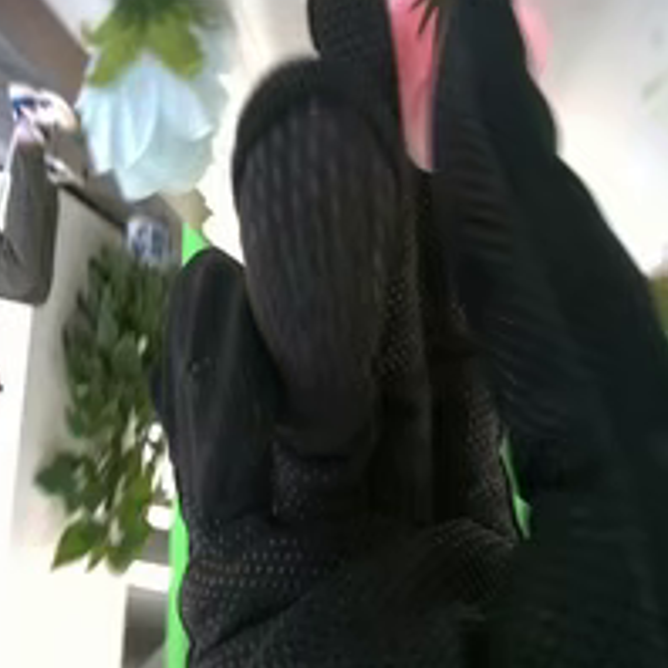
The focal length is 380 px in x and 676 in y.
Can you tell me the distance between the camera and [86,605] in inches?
109.01

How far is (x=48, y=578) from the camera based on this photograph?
101.84 inches

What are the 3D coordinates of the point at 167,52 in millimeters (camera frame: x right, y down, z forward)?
(-48, -45, 111)

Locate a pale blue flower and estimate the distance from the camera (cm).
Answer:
(150, 119), 10.9 cm

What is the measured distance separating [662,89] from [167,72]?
16.7 cm

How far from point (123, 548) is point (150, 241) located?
124.4cm

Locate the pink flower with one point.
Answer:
[416,62]

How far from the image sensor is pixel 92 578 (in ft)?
9.160

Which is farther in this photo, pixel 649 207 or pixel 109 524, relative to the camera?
pixel 109 524

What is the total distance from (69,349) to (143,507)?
78.5 cm

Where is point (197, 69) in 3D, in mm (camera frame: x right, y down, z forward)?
(-41, -45, 116)

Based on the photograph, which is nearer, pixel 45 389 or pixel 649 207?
pixel 649 207

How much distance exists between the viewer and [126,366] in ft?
8.989

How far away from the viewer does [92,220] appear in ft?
8.823

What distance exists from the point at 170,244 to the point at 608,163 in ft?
9.869

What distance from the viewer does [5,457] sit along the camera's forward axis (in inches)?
93.33

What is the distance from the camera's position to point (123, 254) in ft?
9.194

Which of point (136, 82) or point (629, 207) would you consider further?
point (629, 207)

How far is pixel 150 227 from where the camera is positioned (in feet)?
9.198
